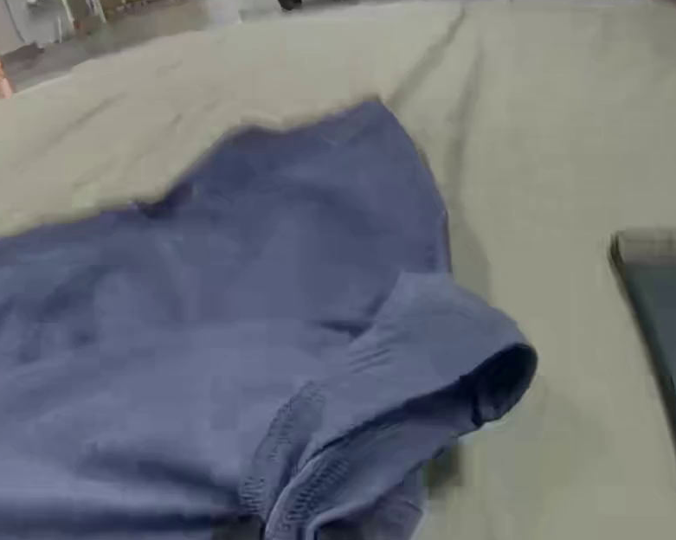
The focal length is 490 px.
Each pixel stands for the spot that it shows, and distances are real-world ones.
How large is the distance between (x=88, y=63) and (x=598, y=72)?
1.109 meters

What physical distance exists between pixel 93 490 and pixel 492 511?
148mm

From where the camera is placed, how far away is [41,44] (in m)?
5.774

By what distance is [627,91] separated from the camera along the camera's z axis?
0.430 metres

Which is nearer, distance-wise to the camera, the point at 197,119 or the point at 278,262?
the point at 278,262

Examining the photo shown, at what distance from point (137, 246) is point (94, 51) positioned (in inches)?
222.25

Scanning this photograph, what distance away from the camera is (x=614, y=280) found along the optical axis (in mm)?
231

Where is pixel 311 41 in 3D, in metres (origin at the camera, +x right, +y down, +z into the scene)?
(-0.035, -0.348, 0.701)

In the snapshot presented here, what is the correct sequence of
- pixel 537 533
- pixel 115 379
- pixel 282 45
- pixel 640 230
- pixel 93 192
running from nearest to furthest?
pixel 537 533 → pixel 115 379 → pixel 640 230 → pixel 93 192 → pixel 282 45

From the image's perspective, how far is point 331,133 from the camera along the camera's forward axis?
1.218ft

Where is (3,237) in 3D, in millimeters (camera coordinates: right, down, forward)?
(-280, -34, 352)

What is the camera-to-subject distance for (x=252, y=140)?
376 mm

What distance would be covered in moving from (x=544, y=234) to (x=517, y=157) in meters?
0.096

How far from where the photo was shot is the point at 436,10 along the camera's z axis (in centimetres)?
80.1

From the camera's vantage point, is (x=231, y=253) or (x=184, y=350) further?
(x=231, y=253)

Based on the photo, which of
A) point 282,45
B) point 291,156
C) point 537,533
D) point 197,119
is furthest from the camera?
point 282,45

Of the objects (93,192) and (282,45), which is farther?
(282,45)

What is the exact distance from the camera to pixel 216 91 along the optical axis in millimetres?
564

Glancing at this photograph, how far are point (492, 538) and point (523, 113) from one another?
1.166ft

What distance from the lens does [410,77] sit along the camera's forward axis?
49.8cm

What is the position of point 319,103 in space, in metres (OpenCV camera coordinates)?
(-0.016, -0.165, 0.469)

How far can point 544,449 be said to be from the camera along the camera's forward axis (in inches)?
6.57

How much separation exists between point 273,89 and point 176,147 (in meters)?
0.150
